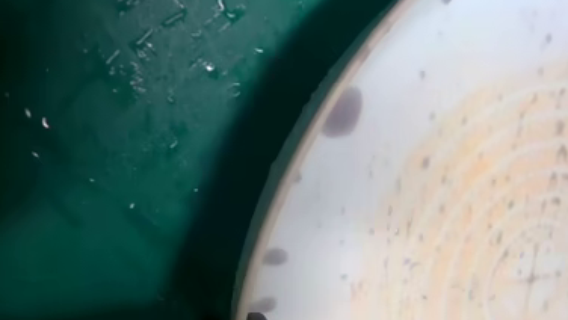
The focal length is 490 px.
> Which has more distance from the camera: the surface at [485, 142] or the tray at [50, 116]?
The surface at [485, 142], it's more distant.
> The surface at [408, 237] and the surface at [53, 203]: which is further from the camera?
the surface at [408, 237]
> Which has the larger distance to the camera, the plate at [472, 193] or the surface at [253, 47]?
Farther: the plate at [472, 193]
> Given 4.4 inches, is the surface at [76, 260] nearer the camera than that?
yes
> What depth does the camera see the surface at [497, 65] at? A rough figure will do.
It's 5 inches away.
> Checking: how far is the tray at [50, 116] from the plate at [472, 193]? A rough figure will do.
Estimated: 4 inches.
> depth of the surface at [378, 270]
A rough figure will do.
It's 5 inches away.
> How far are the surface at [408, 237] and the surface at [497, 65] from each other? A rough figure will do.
Roughly 2 inches in a straight line.
